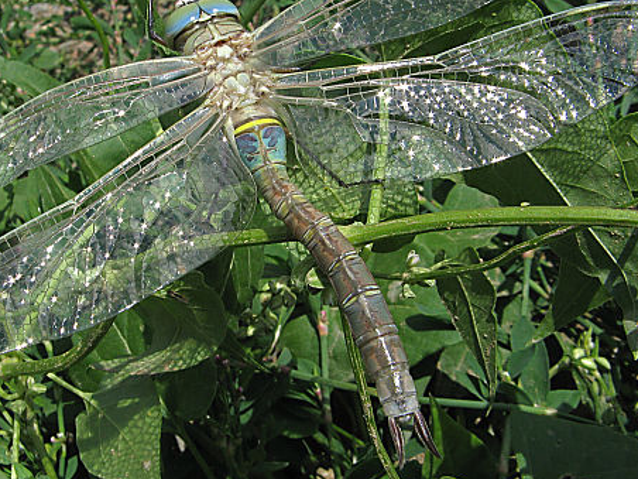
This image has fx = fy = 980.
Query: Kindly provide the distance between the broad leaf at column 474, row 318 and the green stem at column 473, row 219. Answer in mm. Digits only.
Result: 19
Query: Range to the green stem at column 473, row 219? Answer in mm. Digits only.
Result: 109
